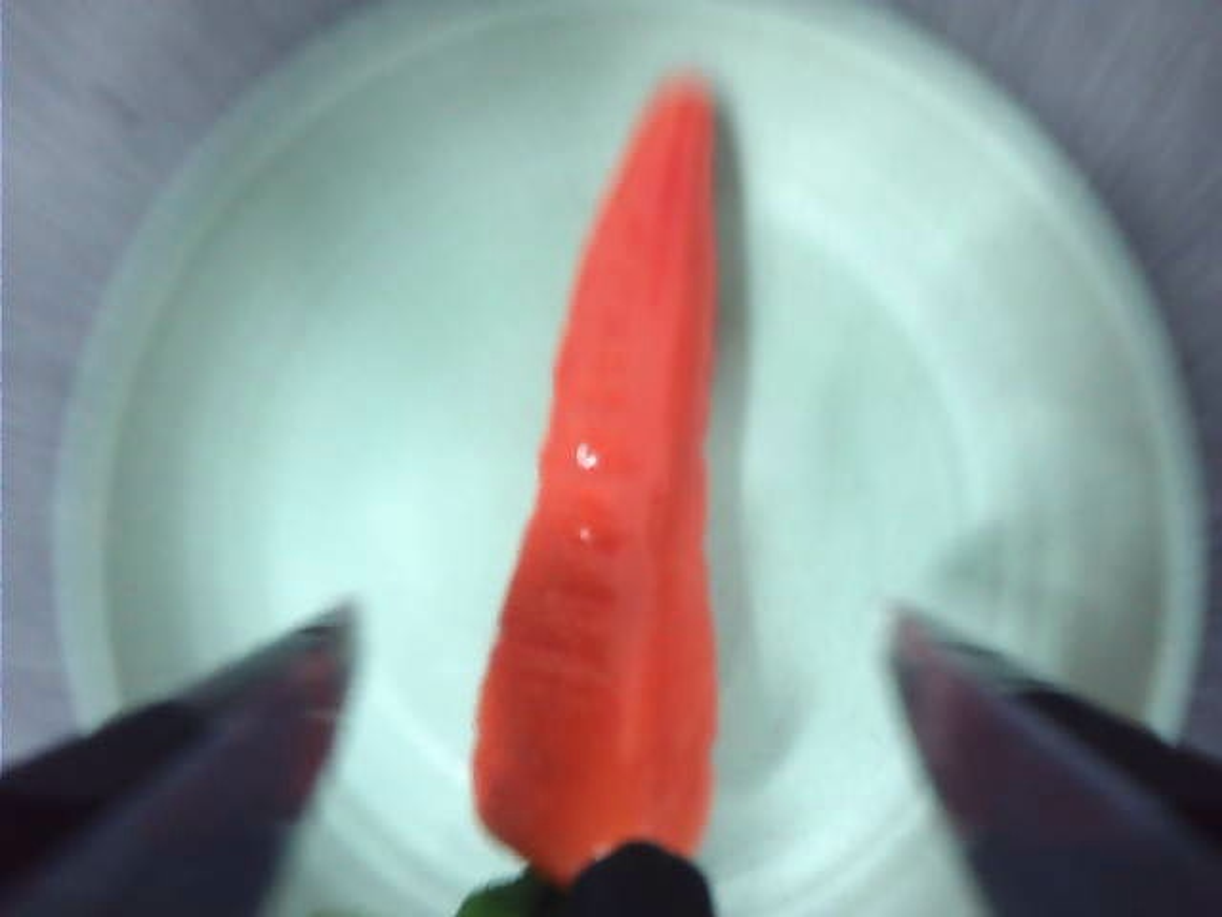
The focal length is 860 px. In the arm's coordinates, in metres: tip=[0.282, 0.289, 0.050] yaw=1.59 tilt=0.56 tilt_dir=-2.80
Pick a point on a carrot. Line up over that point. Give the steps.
Carrot: at (611, 537)
Going straight down, the gripper lands at: (625, 622)
Gap right in the image ≈ -0.002 m
Gap up in the image ≈ 0.013 m
Image right, in the arm's axes = (cos(yaw), sin(yaw)) = (cos(1.59), sin(1.59)) = (-0.019, 1.000)
Image up, in the arm's axes = (-sin(yaw), cos(yaw)) = (-1.000, -0.019)
Move = gap right × image right + gap up × image up = -0.002 × (-0.019, 1.000) + 0.013 × (-1.000, -0.019) = (-0.013, -0.002) m
Goal = tip + move = (0.282, 0.289) + (-0.013, -0.002) = (0.269, 0.287) m
Distance to move = √((-0.013)² + (-0.002)²) = 0.013 m
Lined up before moving (within 0.02 m)? 0.013 < 0.02, so yes
